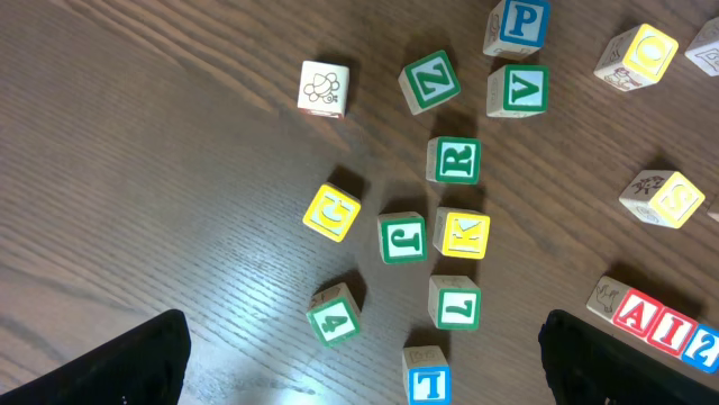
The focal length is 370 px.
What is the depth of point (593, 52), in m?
0.27
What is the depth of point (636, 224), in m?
0.28
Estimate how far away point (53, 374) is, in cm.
6.2
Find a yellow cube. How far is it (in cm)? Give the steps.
Position in the image: (333, 209)
Opposite edges: (320, 233), (343, 192)
Size in the image = sqrt((343 - 320)**2 + (233 - 192)**2) = 47 px
Physical size ~ 3.2 cm
Depth = focal length * physical size / size in the image = 370 * 3.2 / 47 = 25.2 cm
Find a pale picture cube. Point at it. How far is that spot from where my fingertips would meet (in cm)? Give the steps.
Where the fingertips would meet: pixel (358, 332), depth ~ 9.5 cm
Pale picture cube: pixel (326, 78), depth ~ 23.6 cm
Forward = object depth - fingertip depth = 23.6 - 9.5 = 14.1 cm
Right of the fingertips ~ -2.2 cm
Down from the fingertips ~ -11.5 cm
Total distance = sqrt(forward**2 + right**2 + down**2) = sqrt(14.1**2 + (-2.2)**2 + (-11.5)**2) = 18.3 cm
